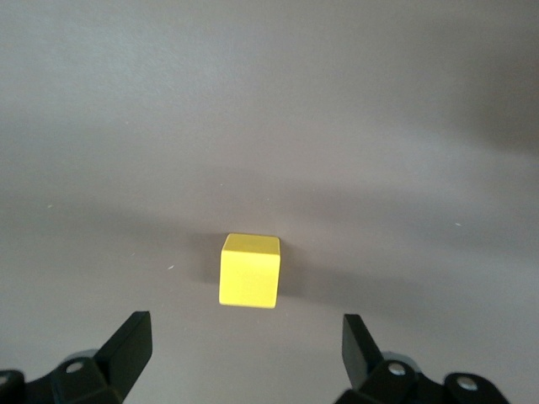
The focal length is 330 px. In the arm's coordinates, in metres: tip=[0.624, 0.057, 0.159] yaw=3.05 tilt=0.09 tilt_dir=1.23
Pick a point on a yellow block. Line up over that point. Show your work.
Yellow block: pixel (249, 256)
Where the gripper would land: (261, 238)
Error right in the picture ≈ -0.009 m
Error up in the picture ≈ -0.007 m
Picture right, in the arm's axes = (cos(yaw), sin(yaw)) = (cos(3.05), sin(3.05)) = (-0.996, 0.091)
Picture up, in the arm's axes = (-sin(yaw), cos(yaw)) = (-0.091, -0.996)
Move = error right × picture right + error up × picture up = -0.009 × (-0.996, 0.091) + (-0.007) × (-0.091, -0.996) = (0.010, 0.006) m
New position = tip + move = (0.624, 0.057) + (0.010, 0.006) = (0.634, 0.063) m
Distance to move = √(0.010² + 0.006²) = 0.012 m
Lined up before the move (within 0.02 m)? 0.012 < 0.02, so yes
